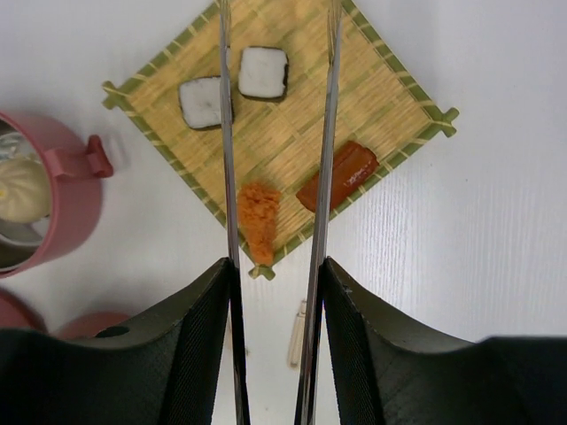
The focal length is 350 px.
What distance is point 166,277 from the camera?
1.139 feet

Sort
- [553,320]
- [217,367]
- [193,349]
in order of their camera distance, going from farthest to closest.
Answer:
[553,320]
[217,367]
[193,349]

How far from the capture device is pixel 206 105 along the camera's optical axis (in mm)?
291

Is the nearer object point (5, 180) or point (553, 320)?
point (5, 180)

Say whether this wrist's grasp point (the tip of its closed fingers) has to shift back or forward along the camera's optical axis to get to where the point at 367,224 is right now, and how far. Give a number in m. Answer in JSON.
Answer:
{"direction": "forward", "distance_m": 0.179}

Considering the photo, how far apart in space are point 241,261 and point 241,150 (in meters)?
0.107

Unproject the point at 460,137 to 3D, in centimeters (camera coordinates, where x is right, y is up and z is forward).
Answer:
(16.0, 7.0, 31.1)

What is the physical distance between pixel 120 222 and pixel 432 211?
11.87 inches

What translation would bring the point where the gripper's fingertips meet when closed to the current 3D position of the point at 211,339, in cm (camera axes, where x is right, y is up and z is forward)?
(-1.9, -1.8, -4.3)

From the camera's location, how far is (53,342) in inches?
1.50

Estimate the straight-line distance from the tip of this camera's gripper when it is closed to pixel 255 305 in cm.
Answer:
21.1

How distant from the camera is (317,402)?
1.184ft

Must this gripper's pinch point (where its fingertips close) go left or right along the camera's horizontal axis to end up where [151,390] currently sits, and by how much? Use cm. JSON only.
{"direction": "left", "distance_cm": 1.9}

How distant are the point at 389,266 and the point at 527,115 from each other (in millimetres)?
182

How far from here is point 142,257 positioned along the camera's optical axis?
346 mm

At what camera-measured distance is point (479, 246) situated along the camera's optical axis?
325 mm

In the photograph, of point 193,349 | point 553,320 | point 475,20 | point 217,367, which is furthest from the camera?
point 553,320

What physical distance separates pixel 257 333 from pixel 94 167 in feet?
0.734

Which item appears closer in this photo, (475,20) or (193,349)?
(193,349)

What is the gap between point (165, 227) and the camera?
340 mm

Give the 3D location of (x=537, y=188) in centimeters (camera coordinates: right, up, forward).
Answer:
(23.2, 2.5, 31.4)

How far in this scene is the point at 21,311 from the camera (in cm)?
35.7

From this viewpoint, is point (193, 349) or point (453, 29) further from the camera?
point (453, 29)

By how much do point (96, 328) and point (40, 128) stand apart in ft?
0.586

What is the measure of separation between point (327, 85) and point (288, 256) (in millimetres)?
161

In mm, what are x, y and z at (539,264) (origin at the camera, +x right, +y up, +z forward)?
(242, -46, 324)

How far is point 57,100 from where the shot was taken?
0.327 m
